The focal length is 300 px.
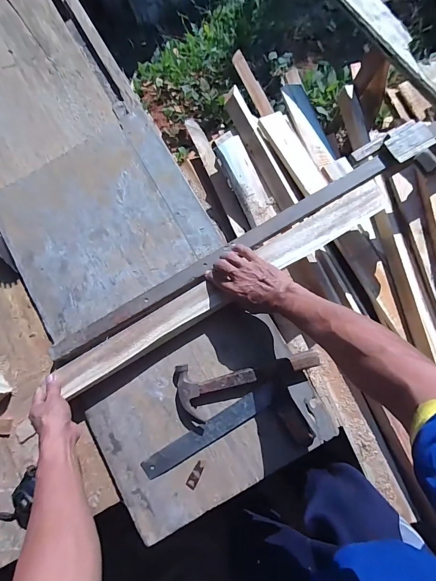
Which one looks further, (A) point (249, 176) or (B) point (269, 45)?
(B) point (269, 45)

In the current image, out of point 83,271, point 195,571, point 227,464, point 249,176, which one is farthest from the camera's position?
point 195,571

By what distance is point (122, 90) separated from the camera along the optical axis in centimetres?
72.1

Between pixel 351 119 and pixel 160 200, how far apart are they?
0.535 metres

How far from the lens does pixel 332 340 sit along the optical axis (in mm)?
387

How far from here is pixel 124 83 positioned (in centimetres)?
72.2

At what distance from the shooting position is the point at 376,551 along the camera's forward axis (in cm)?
47.6

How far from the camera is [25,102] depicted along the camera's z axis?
0.749 meters

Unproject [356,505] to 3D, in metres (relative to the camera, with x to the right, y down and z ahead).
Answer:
(0.276, 0.427, 0.598)

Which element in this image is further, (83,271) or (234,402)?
(83,271)

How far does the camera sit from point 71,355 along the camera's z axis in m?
0.582

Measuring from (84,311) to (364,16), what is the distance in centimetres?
90.0

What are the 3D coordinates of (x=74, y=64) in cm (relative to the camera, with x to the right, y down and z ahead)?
(-35.4, -56.0, 74.4)

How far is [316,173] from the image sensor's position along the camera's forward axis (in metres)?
0.745

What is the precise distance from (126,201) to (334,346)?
1.687ft

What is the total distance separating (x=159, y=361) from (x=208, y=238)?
0.267 metres

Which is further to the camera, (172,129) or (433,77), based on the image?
(172,129)

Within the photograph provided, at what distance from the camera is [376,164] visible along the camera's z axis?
591mm

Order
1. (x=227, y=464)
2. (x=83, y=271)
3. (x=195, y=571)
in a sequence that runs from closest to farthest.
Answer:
(x=227, y=464) → (x=83, y=271) → (x=195, y=571)

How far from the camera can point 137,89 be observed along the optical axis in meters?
1.284

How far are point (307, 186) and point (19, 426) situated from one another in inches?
31.92

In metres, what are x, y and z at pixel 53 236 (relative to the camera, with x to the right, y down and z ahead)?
(-0.355, -0.117, 0.651)

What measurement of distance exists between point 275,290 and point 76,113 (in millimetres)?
643
